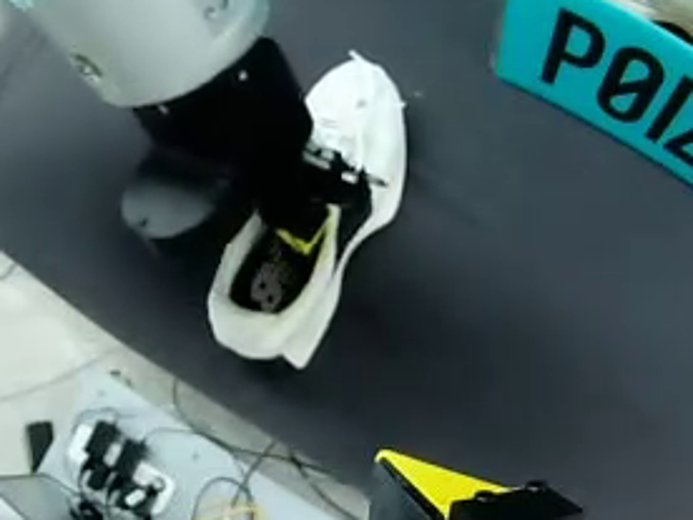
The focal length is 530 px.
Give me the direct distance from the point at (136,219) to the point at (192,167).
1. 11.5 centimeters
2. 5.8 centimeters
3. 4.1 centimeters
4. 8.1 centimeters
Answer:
3
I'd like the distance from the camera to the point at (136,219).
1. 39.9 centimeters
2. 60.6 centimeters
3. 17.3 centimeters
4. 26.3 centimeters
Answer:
4
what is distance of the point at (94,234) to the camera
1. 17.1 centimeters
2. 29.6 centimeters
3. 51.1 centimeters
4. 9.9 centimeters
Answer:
3
